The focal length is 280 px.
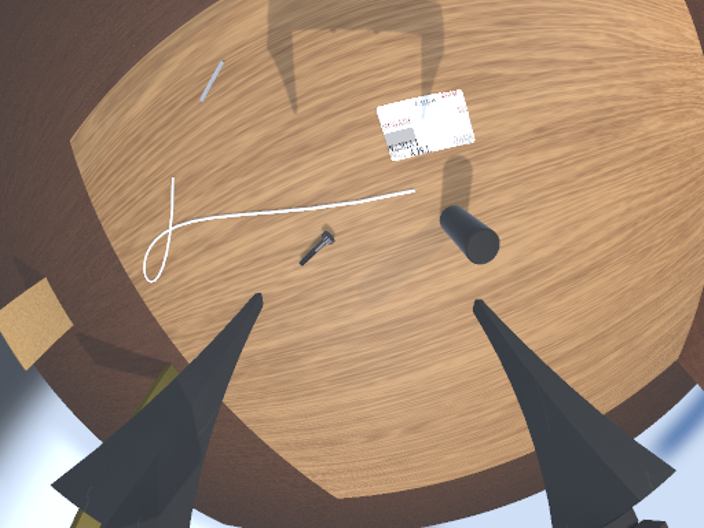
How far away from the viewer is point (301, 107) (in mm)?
233

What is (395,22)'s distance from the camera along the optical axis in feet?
0.64

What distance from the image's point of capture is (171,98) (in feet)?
0.73

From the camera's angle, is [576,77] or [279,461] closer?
[576,77]

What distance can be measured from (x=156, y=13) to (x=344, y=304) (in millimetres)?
1356

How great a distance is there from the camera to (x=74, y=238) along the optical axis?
103.3 cm

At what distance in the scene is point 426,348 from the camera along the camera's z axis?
34.2 cm

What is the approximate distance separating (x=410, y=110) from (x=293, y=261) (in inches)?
7.61

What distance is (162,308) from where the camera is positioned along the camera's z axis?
33.4 cm

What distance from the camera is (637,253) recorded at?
10.80 inches

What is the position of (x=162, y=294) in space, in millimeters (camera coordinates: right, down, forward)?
(-258, 42, 324)

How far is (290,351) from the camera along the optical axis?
350mm

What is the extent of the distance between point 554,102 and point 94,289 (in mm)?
1997

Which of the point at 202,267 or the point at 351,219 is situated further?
the point at 202,267

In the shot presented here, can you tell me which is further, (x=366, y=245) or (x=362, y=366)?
(x=362, y=366)

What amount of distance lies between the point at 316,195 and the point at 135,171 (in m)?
0.23

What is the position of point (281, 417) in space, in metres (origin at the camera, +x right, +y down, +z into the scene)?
(-0.119, 0.257, 0.416)
